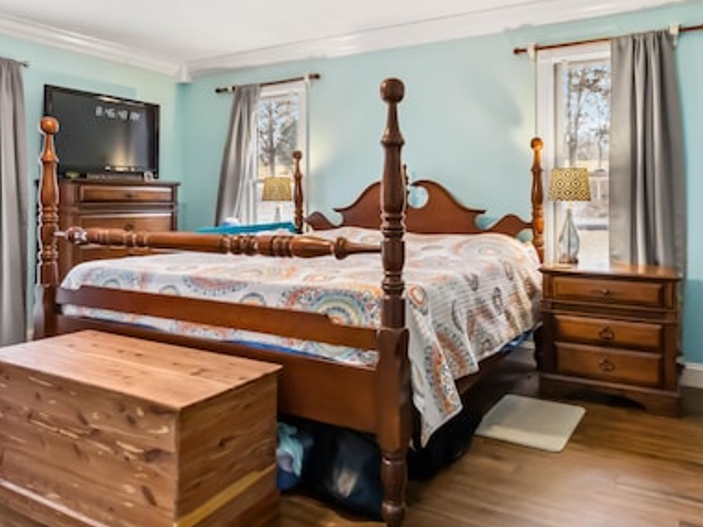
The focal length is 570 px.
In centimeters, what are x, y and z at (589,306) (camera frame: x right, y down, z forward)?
(135, 24, 324)

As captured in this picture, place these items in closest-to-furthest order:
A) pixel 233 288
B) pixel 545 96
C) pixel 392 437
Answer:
pixel 392 437
pixel 233 288
pixel 545 96

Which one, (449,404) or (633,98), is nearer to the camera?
(449,404)

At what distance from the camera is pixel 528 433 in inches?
112

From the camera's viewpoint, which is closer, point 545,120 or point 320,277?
point 320,277

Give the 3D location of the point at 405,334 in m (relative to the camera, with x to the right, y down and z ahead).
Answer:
(0.18, 0.24, 1.95)

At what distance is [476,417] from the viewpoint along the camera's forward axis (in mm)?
2932

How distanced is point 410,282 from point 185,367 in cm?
90

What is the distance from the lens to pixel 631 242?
3.58m

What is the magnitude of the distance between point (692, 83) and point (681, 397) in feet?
6.24

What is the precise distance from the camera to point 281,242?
2162mm

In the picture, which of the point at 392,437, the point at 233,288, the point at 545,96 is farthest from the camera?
the point at 545,96

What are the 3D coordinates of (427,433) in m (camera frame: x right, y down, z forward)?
(0.27, 0.60, 2.05)

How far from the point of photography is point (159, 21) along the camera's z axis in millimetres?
4281

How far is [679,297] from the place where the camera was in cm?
333

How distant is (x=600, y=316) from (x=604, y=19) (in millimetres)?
1993

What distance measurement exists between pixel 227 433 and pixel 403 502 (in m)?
0.64

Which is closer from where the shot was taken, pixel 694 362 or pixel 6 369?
pixel 6 369

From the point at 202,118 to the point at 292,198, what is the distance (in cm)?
148

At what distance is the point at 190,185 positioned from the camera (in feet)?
19.0

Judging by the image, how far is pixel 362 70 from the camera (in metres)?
4.66

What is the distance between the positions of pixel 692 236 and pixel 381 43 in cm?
266

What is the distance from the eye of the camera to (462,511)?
85.0 inches
